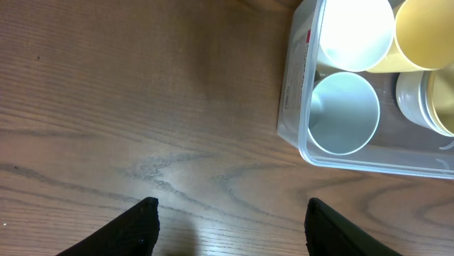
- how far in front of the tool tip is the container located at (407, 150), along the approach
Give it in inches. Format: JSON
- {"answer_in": 8.3}
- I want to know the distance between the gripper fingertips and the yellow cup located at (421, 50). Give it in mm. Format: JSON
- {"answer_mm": 265}
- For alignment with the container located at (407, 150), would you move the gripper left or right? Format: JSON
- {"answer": "right"}
